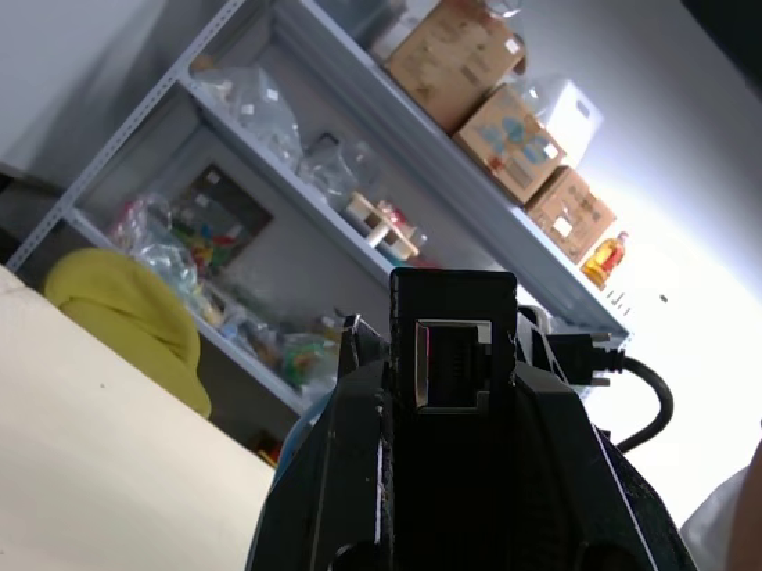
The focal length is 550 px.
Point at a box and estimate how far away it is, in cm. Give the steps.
Pixel: (503, 137)
Edges: (479, 110), (547, 177)
Size in pixels = √((547 - 479)² + (177 - 110)²) = 95 px
Real size ≈ 25.4 cm
Depth = focal length · real size / size in pixels = 550 · 25.4 / 95 = 147.1 cm
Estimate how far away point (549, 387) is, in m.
0.084
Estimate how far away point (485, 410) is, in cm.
8.7
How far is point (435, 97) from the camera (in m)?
1.413
